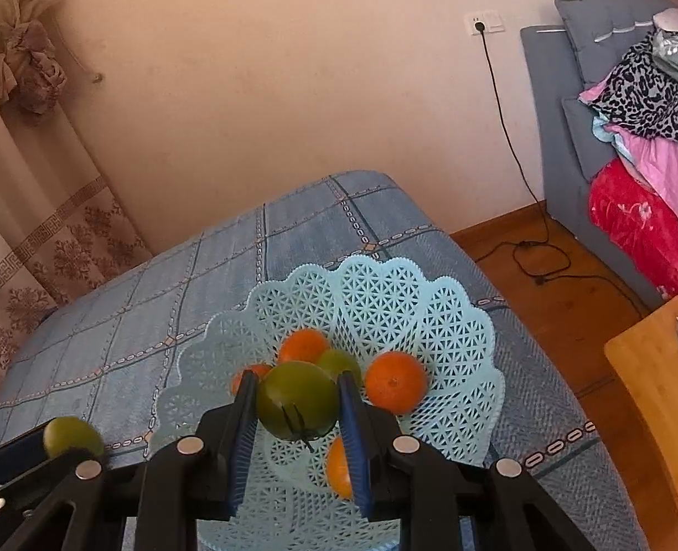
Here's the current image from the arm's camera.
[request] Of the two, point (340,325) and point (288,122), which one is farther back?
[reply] Point (288,122).
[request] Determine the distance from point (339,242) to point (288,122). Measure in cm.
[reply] About 85.1 cm.
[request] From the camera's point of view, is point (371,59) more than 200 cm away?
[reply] Nope.
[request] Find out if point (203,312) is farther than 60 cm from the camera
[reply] Nope.
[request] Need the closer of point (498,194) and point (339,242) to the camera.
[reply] Point (339,242).
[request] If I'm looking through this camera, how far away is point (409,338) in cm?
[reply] About 23.1 cm.
